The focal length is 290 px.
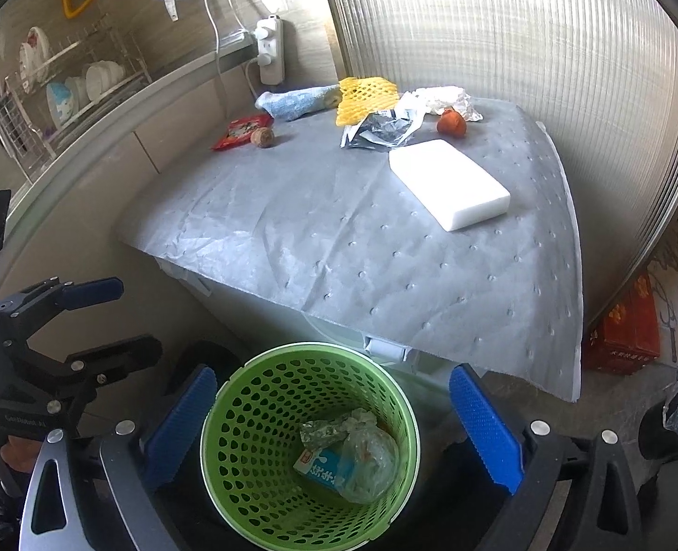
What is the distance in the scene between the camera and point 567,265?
17.0 cm

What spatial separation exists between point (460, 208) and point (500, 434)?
0.514 feet

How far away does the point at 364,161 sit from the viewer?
0.276 meters

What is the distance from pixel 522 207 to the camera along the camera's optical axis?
19.9 cm

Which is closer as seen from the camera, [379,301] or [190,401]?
[190,401]

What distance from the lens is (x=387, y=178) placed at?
0.249 m

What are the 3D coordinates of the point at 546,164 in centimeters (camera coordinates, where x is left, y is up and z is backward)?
(-23.1, 12.5, -24.1)

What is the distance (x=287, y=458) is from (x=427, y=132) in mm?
560

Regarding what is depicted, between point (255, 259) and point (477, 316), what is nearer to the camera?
point (477, 316)

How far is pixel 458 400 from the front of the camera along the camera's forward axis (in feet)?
0.319

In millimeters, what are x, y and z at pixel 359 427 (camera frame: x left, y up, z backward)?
(-36, -260, -443)

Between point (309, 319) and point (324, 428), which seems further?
point (324, 428)

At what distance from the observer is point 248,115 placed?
0.477m

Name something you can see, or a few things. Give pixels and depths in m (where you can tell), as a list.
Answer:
- dish rack (67, 101)
- red box (627, 334)
- red fruit (452, 122): 0.269 m
- basket (249, 423): 0.373 m

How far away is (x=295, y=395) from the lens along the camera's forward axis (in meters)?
0.431

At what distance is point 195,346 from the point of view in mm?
507

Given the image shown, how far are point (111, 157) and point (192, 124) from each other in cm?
17.5

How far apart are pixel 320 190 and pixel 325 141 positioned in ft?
0.343
